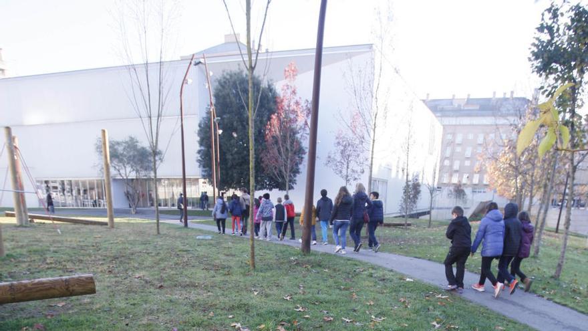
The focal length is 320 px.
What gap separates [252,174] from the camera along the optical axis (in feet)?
21.7

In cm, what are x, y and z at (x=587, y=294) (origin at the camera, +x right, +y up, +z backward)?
(597, -262, -654)

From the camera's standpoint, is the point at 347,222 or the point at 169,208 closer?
the point at 347,222

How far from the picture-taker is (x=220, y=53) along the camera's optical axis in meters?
38.7

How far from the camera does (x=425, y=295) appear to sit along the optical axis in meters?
5.69

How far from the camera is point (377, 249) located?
9719mm

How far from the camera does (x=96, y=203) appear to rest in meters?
36.0

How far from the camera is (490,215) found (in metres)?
6.11

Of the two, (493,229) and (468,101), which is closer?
(493,229)

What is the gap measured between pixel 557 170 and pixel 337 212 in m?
9.40

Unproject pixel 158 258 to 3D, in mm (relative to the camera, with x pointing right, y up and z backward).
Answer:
(-3229, -2206, -7641)

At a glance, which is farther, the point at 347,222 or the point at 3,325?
the point at 347,222

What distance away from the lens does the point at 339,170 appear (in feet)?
81.0

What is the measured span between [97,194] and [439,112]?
67512mm

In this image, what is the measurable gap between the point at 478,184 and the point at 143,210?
192ft

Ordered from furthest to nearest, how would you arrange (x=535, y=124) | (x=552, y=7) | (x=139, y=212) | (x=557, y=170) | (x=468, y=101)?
(x=468, y=101) > (x=139, y=212) > (x=557, y=170) > (x=552, y=7) > (x=535, y=124)

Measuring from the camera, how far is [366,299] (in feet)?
17.5

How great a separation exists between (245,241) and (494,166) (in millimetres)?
19415

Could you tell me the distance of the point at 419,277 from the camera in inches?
275

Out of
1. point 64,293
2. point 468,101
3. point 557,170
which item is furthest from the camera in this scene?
point 468,101

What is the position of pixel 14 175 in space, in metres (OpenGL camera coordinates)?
(-10.37, -0.37, -11.93)

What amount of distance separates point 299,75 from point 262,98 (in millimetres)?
4186

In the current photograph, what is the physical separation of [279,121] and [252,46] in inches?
633
